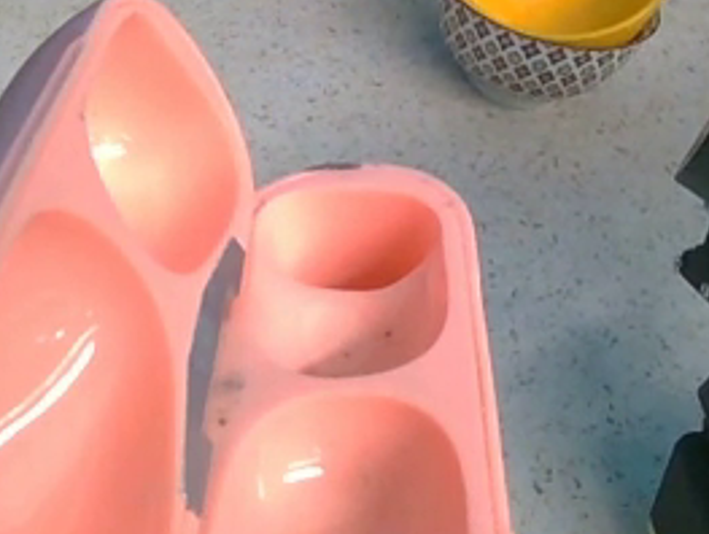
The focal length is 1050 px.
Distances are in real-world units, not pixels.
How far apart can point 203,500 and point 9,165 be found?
2.3cm

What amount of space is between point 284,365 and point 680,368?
0.394 metres

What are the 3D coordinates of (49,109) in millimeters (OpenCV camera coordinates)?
(-19, -10, 65)

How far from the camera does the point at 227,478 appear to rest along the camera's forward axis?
0.215ft

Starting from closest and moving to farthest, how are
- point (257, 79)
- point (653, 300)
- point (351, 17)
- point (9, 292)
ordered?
1. point (9, 292)
2. point (653, 300)
3. point (257, 79)
4. point (351, 17)

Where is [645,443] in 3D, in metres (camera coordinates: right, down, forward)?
(0.112, 0.068, 0.410)

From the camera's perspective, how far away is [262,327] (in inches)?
3.09

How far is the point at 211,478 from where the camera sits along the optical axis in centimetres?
6.6

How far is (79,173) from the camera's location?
0.065 meters

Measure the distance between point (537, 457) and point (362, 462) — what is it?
0.340 meters

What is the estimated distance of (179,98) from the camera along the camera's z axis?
0.271 feet

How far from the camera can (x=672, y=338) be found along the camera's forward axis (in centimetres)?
45.2

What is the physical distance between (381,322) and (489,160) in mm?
442

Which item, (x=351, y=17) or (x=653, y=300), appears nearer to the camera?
(x=653, y=300)

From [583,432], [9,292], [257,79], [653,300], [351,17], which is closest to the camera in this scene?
[9,292]

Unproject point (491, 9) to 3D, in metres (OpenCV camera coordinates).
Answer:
(0.071, -0.133, 0.537)

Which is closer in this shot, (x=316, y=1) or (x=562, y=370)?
(x=562, y=370)

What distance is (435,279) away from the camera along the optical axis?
82 mm

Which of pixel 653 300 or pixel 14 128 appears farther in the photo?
pixel 653 300

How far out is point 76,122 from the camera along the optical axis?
0.067 meters

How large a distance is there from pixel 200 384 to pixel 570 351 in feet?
1.252

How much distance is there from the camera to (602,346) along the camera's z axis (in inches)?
17.43

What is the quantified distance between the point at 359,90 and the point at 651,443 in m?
0.232
